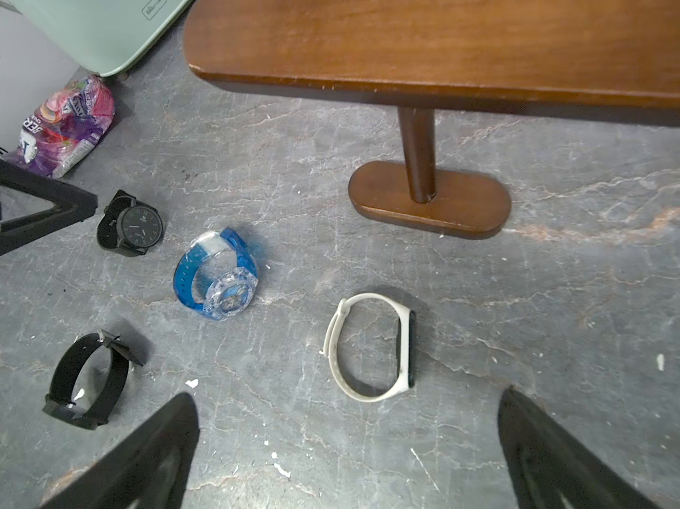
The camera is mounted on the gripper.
Input: How far is the black strap at pixel [59, 407] from the end effector fingertips in cm?
Output: approx. 27.3 centimeters
Input: Estimate depth: the blue translucent watch at pixel [230, 289]. Use cm.
Output: approx. 24.3 centimeters
Input: What distance is the black watch at pixel [131, 227] from the robot's fingertips in cm?
Output: approx. 32.3 centimeters
Input: Relative to my gripper, is the blue translucent watch at pixel [230, 289] on the left or the right?
Output: left
